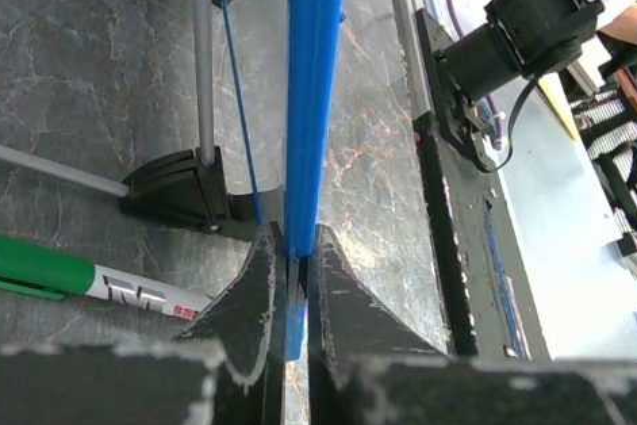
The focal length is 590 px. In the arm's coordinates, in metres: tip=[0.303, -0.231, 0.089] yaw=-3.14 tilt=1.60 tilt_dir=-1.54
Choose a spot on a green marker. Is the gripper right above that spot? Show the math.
Green marker: at (2, 261)
Where the gripper would land: (128, 340)
Offset right in the picture ≈ -0.048 m
Offset up in the picture ≈ 0.005 m
Picture right, in the arm's axes = (cos(yaw), sin(yaw)) = (cos(-3.14), sin(-3.14)) = (-1.000, -0.002)
Picture up, in the arm's axes = (-sin(yaw), cos(yaw)) = (0.002, -1.000)
Move = offset right × picture right + offset up × picture up = -0.048 × (-1.000, -0.002) + 0.005 × (0.002, -1.000) = (0.048, -0.005) m
Target = tip + move = (0.303, -0.231) + (0.048, -0.005) = (0.351, -0.236) m
Distance to move = √(0.048² + (-0.005)²) = 0.048 m
Lined up (within 0.02 m)? 0.048 ≥ 0.02, so no
